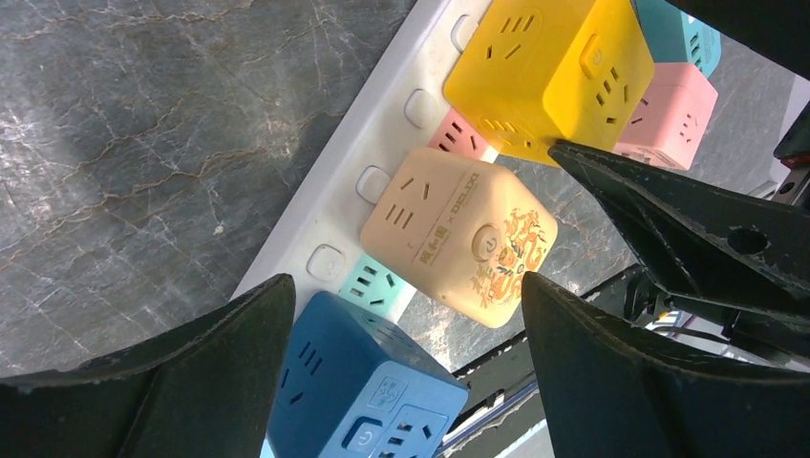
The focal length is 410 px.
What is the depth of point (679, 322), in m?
0.486
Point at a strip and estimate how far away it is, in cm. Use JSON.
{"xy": [315, 205], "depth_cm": 17.9}
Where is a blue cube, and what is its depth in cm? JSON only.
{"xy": [353, 382], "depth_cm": 14.5}
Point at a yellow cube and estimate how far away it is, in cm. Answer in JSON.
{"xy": [549, 72], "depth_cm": 15.2}
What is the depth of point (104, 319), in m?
0.170
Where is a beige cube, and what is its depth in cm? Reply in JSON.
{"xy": [458, 234], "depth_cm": 14.9}
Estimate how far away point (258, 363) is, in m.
0.114
